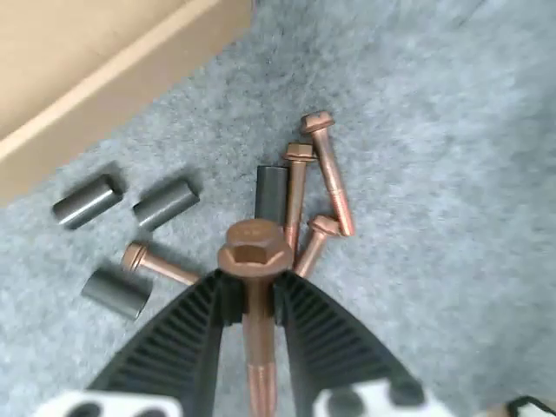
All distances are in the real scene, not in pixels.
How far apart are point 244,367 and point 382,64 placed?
20.2 cm

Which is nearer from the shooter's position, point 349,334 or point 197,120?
point 349,334

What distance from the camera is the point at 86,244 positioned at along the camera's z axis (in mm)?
232

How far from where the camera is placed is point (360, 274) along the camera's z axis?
0.248 m

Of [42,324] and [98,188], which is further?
[42,324]

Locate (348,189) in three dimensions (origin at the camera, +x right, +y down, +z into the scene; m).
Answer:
(0.044, -0.012, 0.238)

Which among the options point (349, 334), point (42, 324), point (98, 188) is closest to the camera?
point (349, 334)

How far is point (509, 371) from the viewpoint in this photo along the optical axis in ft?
0.868

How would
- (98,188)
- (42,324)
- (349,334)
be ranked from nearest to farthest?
(349,334), (98,188), (42,324)

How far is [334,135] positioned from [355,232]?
61 millimetres

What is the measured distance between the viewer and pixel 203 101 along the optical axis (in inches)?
8.83

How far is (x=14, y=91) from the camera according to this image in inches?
8.47

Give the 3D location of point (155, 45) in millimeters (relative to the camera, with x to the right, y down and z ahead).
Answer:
(-47, -63, 153)

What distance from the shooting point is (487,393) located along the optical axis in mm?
266

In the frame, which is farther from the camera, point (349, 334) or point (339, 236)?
point (339, 236)

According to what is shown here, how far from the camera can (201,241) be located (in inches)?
9.32

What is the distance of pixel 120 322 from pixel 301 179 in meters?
0.141

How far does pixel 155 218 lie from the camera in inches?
8.54

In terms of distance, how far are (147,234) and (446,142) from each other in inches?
7.40

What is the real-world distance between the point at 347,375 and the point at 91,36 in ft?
0.712

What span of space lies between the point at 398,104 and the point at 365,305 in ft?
0.412

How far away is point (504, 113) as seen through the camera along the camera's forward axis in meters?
0.237

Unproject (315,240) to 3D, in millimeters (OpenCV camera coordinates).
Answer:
(23, 19, 230)
